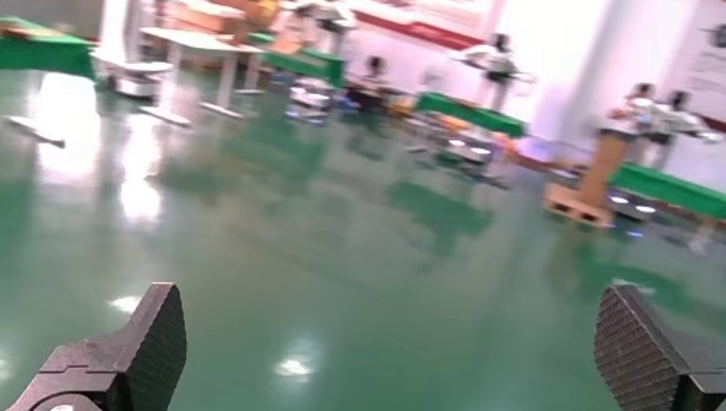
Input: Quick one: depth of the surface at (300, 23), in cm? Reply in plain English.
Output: From where the picture was taken, the surface at (300, 23) is about 765.1 centimeters away.
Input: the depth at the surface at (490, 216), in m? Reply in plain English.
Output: In this image, the depth of the surface at (490, 216) is roughly 5.012 meters.
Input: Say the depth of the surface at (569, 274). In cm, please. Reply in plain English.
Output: Along the camera's viewing axis, the surface at (569, 274) is 420.8 centimeters out.
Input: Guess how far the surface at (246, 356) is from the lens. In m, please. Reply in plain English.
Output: The camera is separated from the surface at (246, 356) by 2.319 meters.
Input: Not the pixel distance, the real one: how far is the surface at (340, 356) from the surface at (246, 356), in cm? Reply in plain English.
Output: The distance separating the surface at (340, 356) and the surface at (246, 356) is roughly 39.0 centimeters.
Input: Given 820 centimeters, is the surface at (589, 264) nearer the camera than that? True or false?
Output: True
